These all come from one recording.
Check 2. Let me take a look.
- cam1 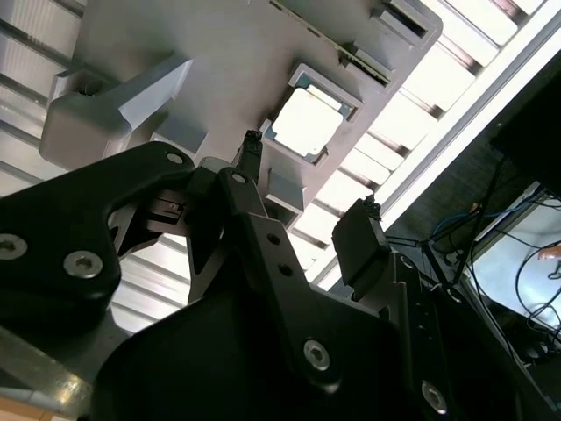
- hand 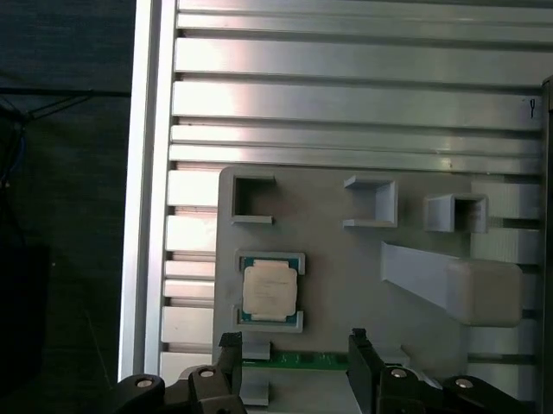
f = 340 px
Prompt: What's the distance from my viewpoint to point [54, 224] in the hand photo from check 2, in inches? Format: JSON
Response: {"value_in": 45.4}

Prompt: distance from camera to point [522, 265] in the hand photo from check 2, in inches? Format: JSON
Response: {"value_in": 11.8}

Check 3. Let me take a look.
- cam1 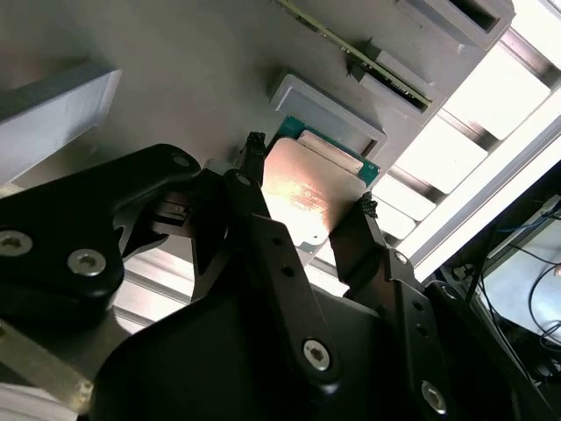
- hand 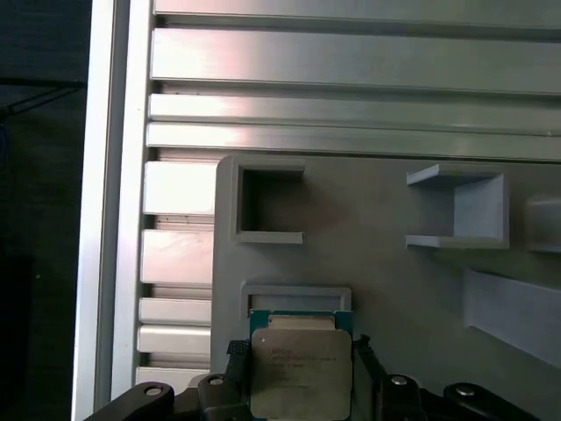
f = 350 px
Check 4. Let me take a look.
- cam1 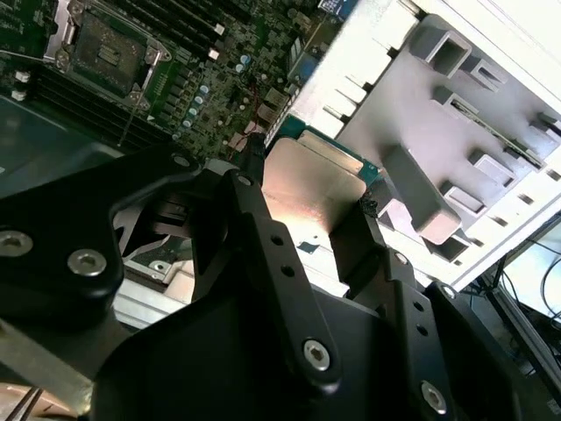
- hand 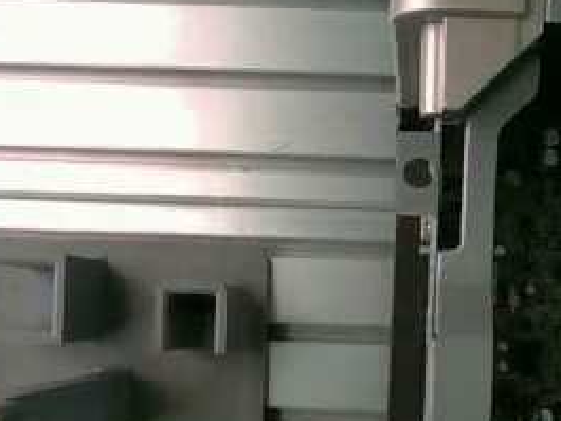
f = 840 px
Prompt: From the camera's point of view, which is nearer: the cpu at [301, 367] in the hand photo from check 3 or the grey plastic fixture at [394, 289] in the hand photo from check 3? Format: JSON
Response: {"value": "cpu"}

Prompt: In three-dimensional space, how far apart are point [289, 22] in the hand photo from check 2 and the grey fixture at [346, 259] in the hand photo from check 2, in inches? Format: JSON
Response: {"value_in": 8.5}

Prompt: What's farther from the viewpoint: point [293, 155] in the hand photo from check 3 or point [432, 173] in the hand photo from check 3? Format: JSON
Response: {"value": "point [293, 155] in the hand photo from check 3"}

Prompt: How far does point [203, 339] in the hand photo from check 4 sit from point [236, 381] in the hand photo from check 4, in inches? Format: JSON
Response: {"value_in": 1.0}

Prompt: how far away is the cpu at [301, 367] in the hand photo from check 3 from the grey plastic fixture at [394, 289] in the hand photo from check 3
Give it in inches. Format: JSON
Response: {"value_in": 3.1}

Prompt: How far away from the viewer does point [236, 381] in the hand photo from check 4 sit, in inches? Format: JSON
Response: {"value_in": 15.5}

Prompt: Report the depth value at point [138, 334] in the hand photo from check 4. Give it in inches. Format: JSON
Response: {"value_in": 15.9}

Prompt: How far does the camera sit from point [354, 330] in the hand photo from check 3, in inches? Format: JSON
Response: {"value_in": 7.6}

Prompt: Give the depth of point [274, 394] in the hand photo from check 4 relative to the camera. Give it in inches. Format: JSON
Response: {"value_in": 15.6}

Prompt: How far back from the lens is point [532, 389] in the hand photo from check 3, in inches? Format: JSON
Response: {"value_in": 7.6}

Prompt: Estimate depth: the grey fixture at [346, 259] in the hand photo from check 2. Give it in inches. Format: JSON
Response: {"value_in": 11.5}

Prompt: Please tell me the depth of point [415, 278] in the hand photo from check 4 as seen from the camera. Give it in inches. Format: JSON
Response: {"value_in": 14.7}

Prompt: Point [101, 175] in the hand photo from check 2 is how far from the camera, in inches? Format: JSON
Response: {"value_in": 45.8}

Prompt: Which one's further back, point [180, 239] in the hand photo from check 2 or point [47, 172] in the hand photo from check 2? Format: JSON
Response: {"value": "point [47, 172] in the hand photo from check 2"}

